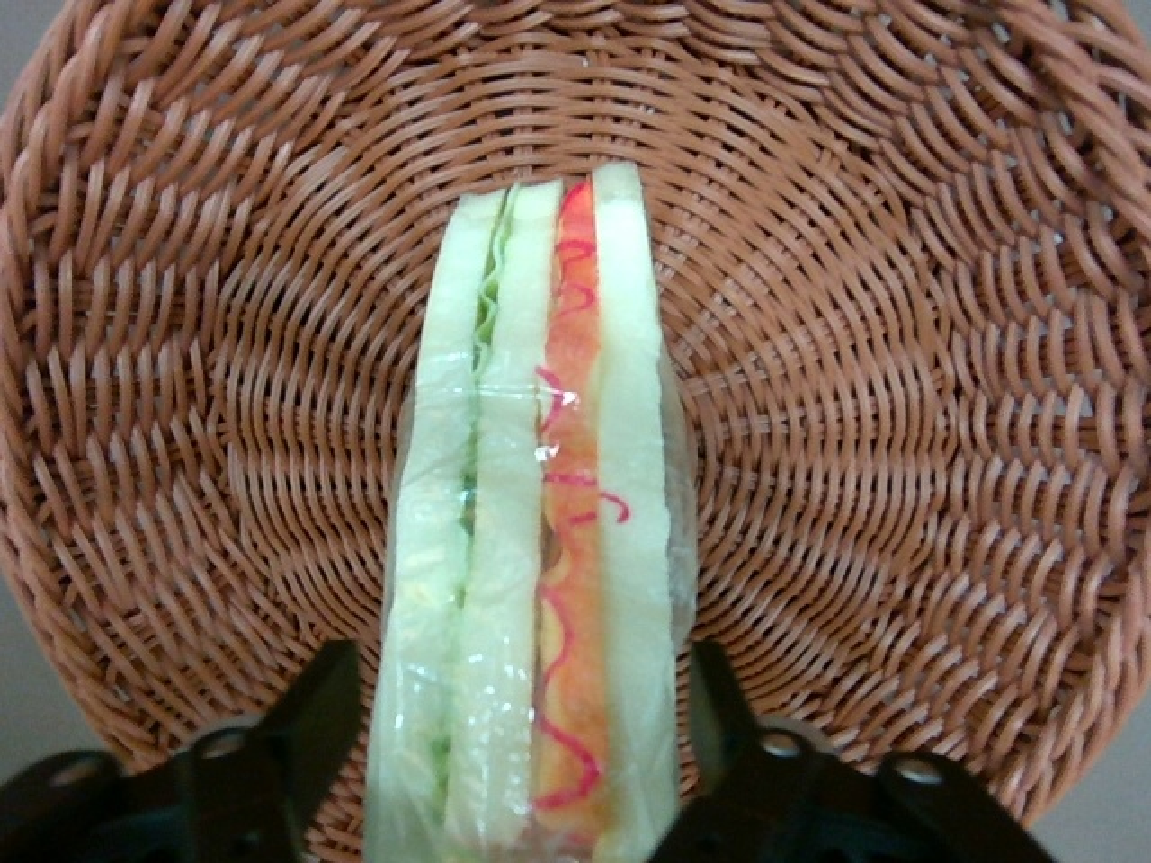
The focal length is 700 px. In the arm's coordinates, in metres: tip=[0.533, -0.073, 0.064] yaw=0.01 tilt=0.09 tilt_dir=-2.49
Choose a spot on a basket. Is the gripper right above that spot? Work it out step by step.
Basket: at (900, 360)
Where the gripper would land: (551, 577)
Error right in the picture ≈ 0.098 m
Error up in the picture ≈ 0.065 m
Picture right, in the arm's axes = (cos(yaw), sin(yaw)) = (cos(0.01), sin(0.01)) = (1.000, 0.010)
Picture up, in the arm's axes = (-sin(yaw), cos(yaw)) = (-0.010, 1.000)
Move = error right × picture right + error up × picture up = 0.098 × (1.000, 0.010) + 0.065 × (-0.010, 1.000) = (0.097, 0.066) m
New position = tip + move = (0.533, -0.073) + (0.097, 0.066) = (0.630, -0.007) m
Distance to move = √(0.097² + 0.066²) = 0.117 m
Lined up (within 0.02 m)? 0.117 ≥ 0.02, so no
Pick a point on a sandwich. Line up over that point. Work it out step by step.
Sandwich: at (535, 540)
Where the gripper would land: (551, 577)
Error right in the picture ≈ 0.006 m (as if seen from straight overhead; perspective puts the point's pixel left of the landing spot)
Error up in the picture ≈ 0.043 m
Picture right, in the arm's axes = (cos(yaw), sin(yaw)) = (cos(0.01), sin(0.01)) = (1.000, 0.010)
Picture up, in the arm's axes = (-sin(yaw), cos(yaw)) = (-0.010, 1.000)
Move = error right × picture right + error up × picture up = 0.006 × (1.000, 0.010) + 0.043 × (-0.010, 1.000) = (0.006, 0.043) m
New position = tip + move = (0.533, -0.073) + (0.006, 0.043) = (0.539, -0.030) m
Distance to move = √(0.006² + 0.043²) = 0.043 m
Lined up before the move (within 0.02 m)? 0.043 ≥ 0.02, so no
